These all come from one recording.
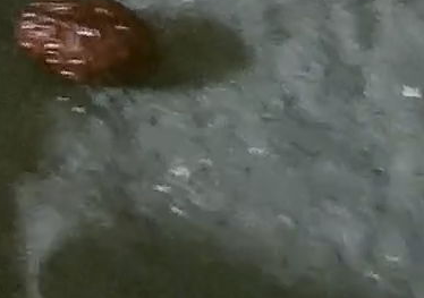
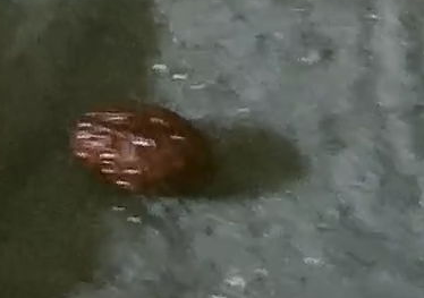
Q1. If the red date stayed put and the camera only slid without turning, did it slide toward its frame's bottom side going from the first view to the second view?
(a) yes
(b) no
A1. b

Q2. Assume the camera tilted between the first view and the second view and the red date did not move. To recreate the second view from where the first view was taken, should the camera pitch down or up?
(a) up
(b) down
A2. a

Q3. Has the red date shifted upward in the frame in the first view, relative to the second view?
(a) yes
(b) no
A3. a

